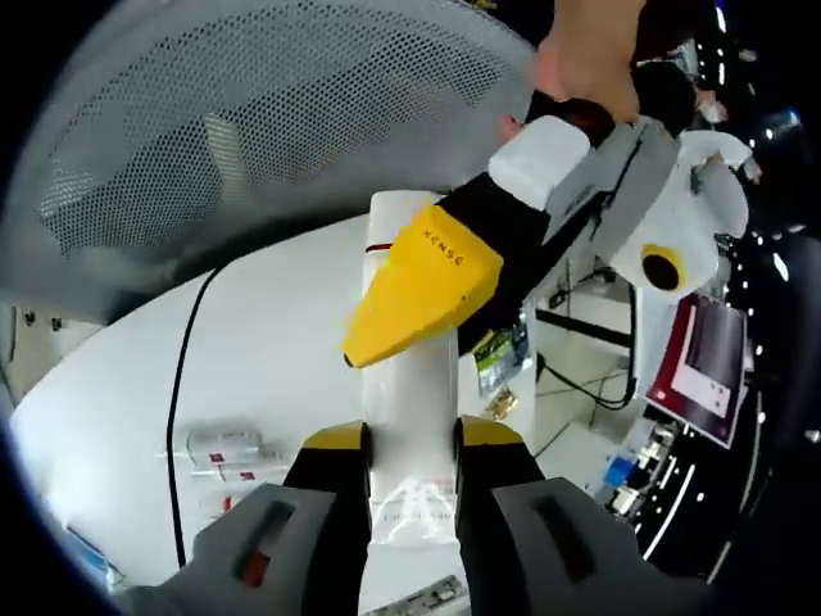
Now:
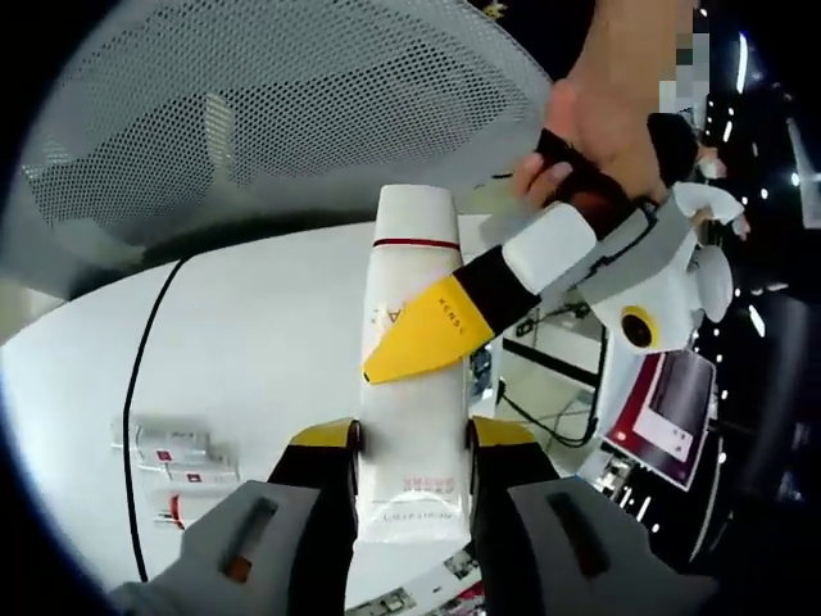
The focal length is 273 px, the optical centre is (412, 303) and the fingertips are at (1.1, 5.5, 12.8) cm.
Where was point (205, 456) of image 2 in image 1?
[258, 453]
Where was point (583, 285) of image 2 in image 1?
[598, 238]
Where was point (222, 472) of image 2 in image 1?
[276, 467]
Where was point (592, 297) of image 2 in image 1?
[610, 246]
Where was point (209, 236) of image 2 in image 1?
[232, 245]
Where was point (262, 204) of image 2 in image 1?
[276, 208]
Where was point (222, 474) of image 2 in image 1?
[276, 468]
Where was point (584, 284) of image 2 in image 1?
[599, 235]
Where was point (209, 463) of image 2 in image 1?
[262, 460]
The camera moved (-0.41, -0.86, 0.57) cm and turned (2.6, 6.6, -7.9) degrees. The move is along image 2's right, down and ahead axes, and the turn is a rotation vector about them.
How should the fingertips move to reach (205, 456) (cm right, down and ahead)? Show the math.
Match in image 1: (258, 453)
Lens distortion: too large to triangulate
Depth ≈ 16.6 cm
Right of the camera ≈ -19.2 cm
Down from the camera ≈ 14.2 cm
From the fingertips = (right, down, depth) − fingertips = (-19.2, 14.2, 16.6) − (1.1, 5.5, 12.8) = (-20.3, 8.7, 3.8) cm
Between the fingers? no
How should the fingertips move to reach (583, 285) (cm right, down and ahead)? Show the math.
Match in image 1: (598, 238)
Lens distortion: too large to triangulate
Depth ≈ 13.6 cm
Right of the camera ≈ 9.9 cm
Down from the camera ≈ -1.0 cm
From the fingertips = (right, down, depth) − fingertips = (9.9, -1.0, 13.6) − (1.1, 5.5, 12.8) = (8.8, -6.5, 0.8) cm
Between the fingers? no
